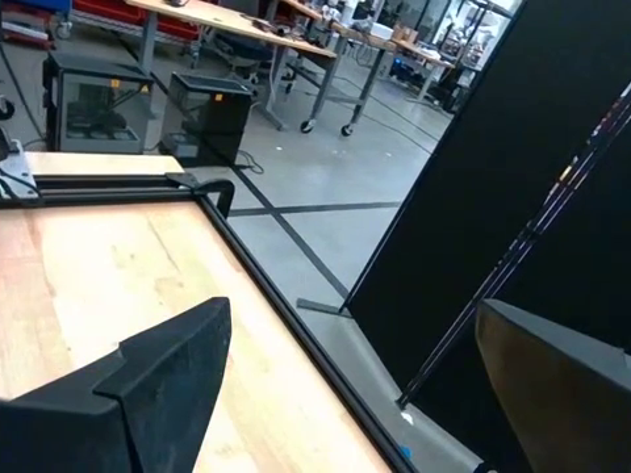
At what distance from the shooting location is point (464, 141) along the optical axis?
147.5 centimetres

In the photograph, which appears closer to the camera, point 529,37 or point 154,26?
point 529,37

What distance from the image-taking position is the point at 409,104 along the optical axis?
5.739m

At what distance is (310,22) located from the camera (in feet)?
14.013

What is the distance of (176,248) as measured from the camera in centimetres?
74.6

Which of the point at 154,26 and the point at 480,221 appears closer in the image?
the point at 480,221

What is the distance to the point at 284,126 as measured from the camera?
4067mm

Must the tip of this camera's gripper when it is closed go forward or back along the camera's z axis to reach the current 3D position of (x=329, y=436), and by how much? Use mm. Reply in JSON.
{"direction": "forward", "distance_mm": 440}

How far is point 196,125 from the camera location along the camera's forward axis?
8.483ft

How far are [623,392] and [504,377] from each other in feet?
0.104

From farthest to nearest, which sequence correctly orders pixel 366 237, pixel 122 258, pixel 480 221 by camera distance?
pixel 366 237, pixel 480 221, pixel 122 258

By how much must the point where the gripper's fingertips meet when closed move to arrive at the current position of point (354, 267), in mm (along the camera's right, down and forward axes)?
(216, 162, 2396)

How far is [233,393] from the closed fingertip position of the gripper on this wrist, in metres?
0.494

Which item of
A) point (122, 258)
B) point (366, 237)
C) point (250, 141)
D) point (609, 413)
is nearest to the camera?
point (609, 413)

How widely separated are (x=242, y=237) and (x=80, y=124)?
3.276ft

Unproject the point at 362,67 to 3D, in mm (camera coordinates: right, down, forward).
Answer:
(603, -2186, 5516)

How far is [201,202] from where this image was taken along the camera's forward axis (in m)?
0.878

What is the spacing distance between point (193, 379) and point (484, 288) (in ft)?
4.899

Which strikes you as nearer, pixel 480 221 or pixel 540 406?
pixel 540 406

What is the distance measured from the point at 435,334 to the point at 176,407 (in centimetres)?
168.2

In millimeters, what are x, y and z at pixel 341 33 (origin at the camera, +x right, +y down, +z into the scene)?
(239, -1902, 3988)

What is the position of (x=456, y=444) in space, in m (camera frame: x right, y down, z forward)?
(0.567, 0.837, 1.688)

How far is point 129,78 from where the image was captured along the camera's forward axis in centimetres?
222.0

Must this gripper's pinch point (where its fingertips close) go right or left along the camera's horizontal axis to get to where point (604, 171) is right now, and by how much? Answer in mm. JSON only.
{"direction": "right", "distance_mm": 761}

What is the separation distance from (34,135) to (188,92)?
3.013 feet

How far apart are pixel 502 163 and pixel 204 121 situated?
184.5 cm

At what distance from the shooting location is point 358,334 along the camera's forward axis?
2.033m
